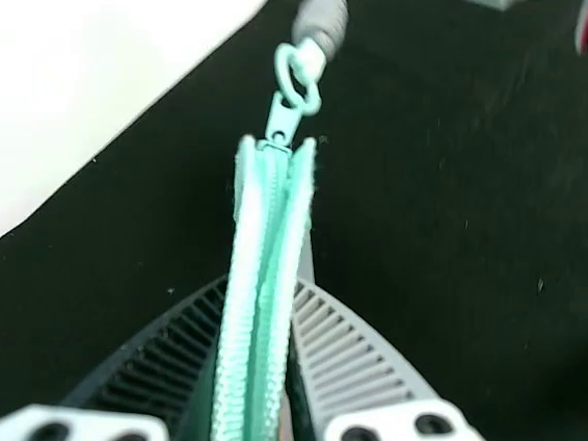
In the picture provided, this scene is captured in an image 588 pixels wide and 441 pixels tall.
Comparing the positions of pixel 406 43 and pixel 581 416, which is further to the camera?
pixel 406 43

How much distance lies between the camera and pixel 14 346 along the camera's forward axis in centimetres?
45.1

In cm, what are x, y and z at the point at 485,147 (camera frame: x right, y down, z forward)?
(16.8, -6.4, 41.7)

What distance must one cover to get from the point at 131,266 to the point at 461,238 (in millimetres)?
303

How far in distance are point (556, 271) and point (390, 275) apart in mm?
120

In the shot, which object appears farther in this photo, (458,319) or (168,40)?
(168,40)

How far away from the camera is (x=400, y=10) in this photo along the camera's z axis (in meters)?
0.52

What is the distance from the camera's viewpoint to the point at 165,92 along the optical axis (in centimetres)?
55.4

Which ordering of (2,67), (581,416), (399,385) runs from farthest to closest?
(2,67) > (581,416) > (399,385)

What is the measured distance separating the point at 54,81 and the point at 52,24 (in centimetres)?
5.6

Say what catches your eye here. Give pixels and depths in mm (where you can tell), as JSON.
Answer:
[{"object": "mint zip slider", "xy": [283, 120]}, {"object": "mint-green fabric pouch", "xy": [261, 201]}, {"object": "black table", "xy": [486, 233], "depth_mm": 381}, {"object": "grey sleeve", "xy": [323, 13]}]

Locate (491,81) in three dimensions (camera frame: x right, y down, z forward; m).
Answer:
(0.187, -0.131, 0.447)

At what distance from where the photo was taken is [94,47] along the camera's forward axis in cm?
45.3

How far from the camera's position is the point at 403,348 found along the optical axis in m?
0.36

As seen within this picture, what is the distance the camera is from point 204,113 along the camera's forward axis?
0.52 metres

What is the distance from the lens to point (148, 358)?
9.6cm

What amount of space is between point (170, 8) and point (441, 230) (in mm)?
344

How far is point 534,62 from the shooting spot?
17.48 inches
